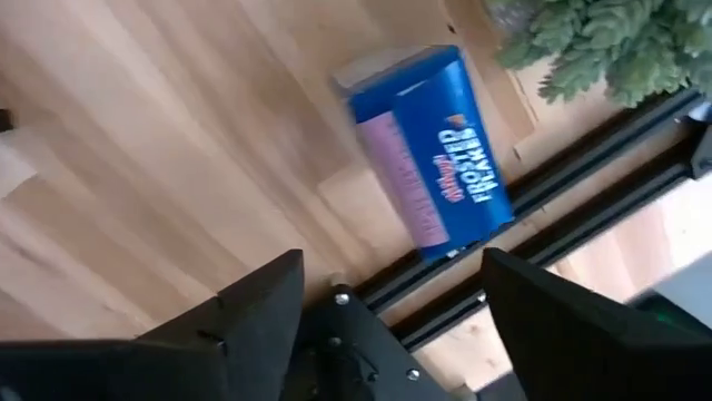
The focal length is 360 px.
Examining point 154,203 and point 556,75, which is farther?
point 154,203

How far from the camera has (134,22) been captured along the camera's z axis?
20.1cm

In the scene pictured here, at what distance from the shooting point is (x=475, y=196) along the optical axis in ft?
0.43

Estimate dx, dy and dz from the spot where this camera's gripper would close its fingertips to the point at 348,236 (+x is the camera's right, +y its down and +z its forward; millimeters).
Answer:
(-22, 8, 166)

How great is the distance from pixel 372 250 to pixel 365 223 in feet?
0.08

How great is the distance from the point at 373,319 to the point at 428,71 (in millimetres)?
209

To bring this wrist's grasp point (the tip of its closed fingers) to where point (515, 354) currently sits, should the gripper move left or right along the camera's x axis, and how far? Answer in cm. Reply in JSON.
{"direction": "right", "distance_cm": 2.6}

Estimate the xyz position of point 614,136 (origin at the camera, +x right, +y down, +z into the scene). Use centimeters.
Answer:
(18.0, -4.7, 25.7)

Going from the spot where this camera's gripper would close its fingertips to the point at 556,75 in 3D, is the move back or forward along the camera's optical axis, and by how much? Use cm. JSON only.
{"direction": "forward", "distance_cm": 5.0}

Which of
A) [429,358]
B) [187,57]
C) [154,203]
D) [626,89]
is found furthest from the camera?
[429,358]

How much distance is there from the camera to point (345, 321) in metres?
0.27

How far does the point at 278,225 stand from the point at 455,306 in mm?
155

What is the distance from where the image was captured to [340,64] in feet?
0.74

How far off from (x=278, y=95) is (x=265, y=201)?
7.3 cm

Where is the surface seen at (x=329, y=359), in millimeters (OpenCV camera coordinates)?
(-25, 114, 260)

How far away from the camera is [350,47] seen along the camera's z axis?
0.22 metres

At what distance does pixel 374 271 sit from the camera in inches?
11.46

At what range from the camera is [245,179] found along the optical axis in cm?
24.6

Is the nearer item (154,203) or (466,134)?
(466,134)

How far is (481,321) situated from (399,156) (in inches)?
9.68

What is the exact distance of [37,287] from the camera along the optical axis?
0.25 meters

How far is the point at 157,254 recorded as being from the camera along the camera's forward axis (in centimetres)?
25.6

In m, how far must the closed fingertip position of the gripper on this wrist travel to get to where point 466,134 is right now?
0.05

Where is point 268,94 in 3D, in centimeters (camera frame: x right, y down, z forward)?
(-6.0, -6.8, 22.7)

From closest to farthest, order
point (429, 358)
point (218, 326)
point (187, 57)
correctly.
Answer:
point (218, 326) → point (187, 57) → point (429, 358)

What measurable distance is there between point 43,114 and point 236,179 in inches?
4.50

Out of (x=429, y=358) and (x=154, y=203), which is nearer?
(x=154, y=203)
